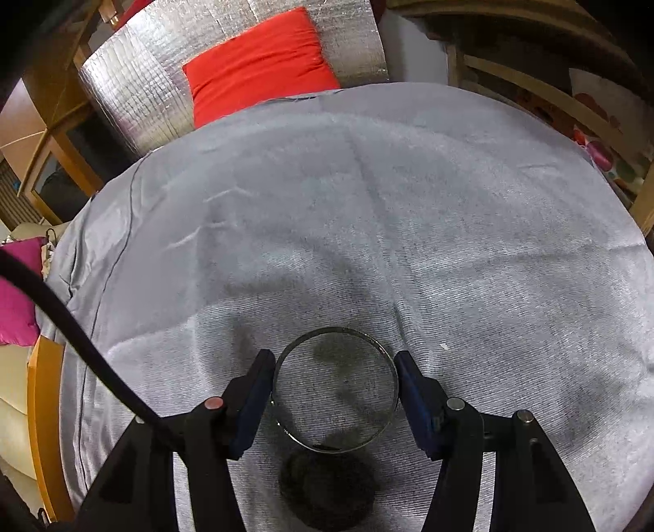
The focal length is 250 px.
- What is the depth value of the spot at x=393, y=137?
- 232 mm
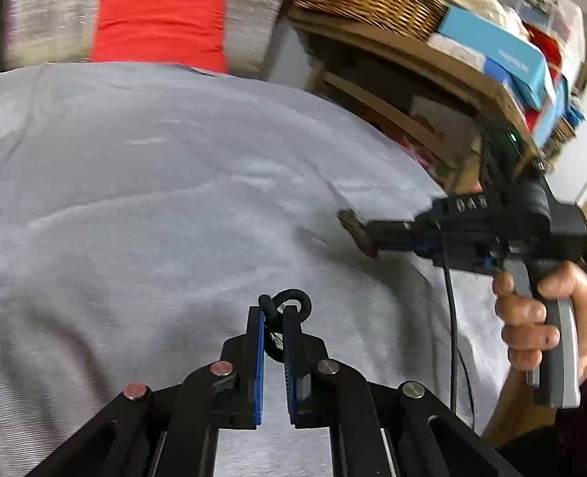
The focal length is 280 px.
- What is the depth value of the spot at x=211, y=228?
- 234 mm
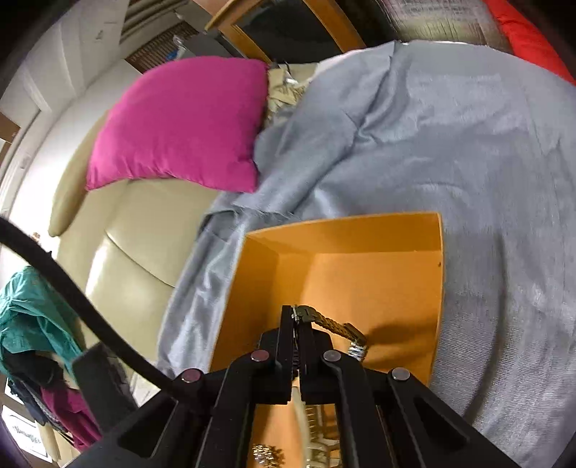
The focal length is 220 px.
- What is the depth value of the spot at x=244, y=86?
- 354 mm
